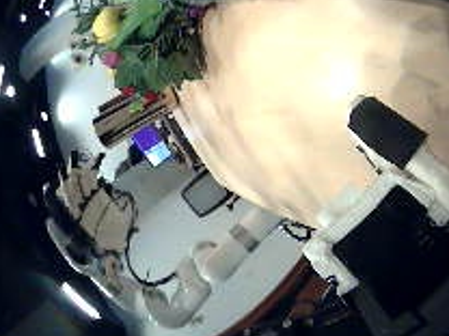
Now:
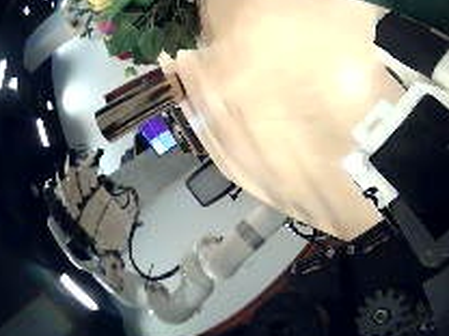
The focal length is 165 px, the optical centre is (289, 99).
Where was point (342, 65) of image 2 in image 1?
[308, 73]
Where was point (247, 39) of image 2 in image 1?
[235, 53]
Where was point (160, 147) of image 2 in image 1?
[155, 159]
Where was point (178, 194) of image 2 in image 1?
[173, 204]
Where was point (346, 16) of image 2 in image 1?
[308, 34]
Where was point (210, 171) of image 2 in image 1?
[205, 181]
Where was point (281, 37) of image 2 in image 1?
[262, 52]
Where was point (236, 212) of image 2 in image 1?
[232, 219]
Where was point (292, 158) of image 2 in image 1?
[278, 156]
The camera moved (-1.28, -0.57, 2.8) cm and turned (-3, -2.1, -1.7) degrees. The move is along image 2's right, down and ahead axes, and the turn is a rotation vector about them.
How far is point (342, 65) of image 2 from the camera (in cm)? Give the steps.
Match in image 1: (308, 73)
Lens distortion: small
Corrected for the turn = (308, 73) rotated by (3, 2.1, 1.7) degrees = (315, 65)
Parallax in x = 315 - 342 = -27 px
Pixels from centre = 315 - 289 = 26 px
Depth = (focal length * move right - pixels from centre * move ahead) / parallax = (165 * (-1.28) - 26 * 2.8) / (-27) = (-211.2 - 72.8) / (-27) = -284 / (-27) = 10.5 cm
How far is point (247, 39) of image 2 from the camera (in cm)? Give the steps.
Match in image 1: (235, 53)
Lens distortion: small
Corrected for the turn = (235, 53) rotated by (3, 2.1, 1.7) degrees = (242, 43)
Parallax in x = 242 - 247 = -5 px, too small to triangulate
Depth ≈ 14.9 cm
